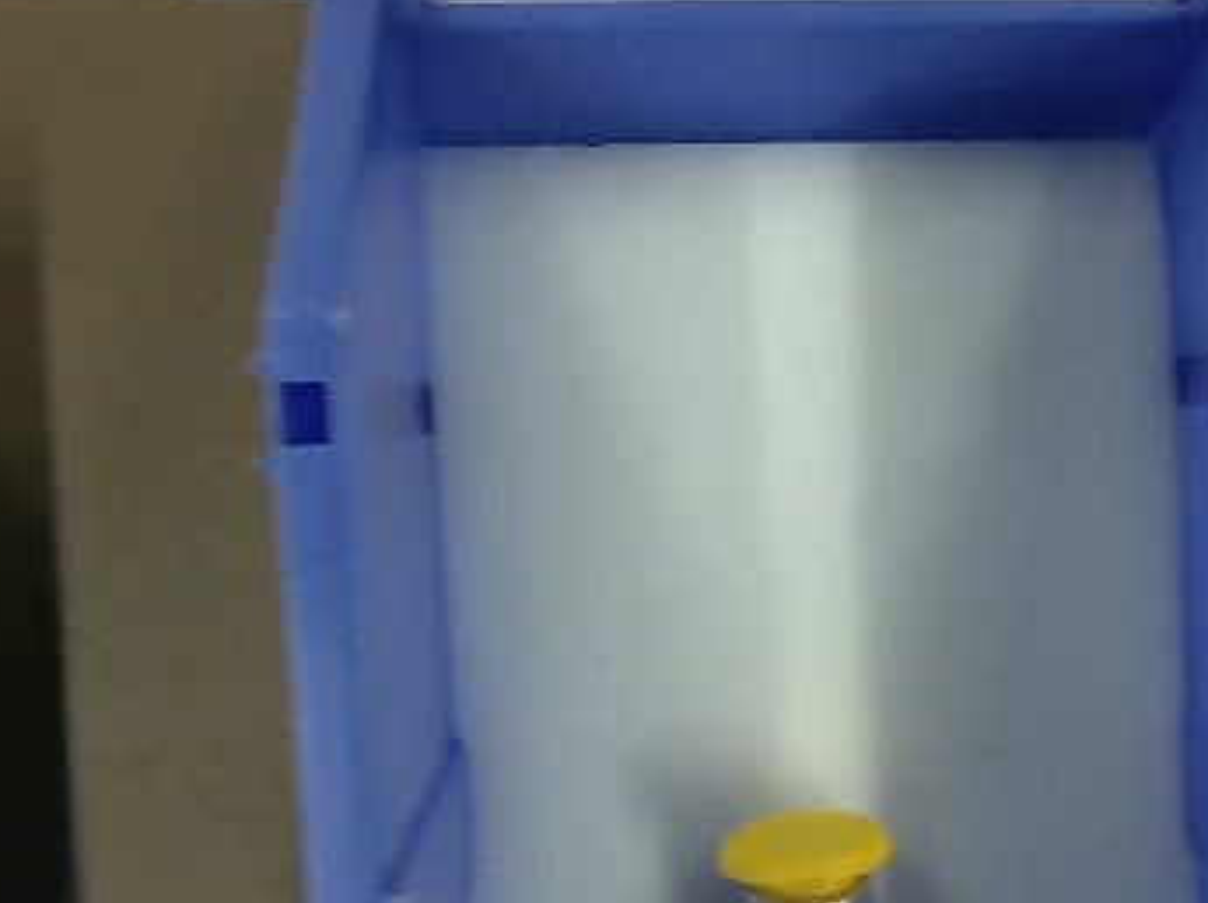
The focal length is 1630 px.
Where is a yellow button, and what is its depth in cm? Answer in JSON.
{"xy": [810, 855], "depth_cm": 35.8}
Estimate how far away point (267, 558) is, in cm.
39.7
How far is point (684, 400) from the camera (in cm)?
37.9
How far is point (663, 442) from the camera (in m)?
0.379
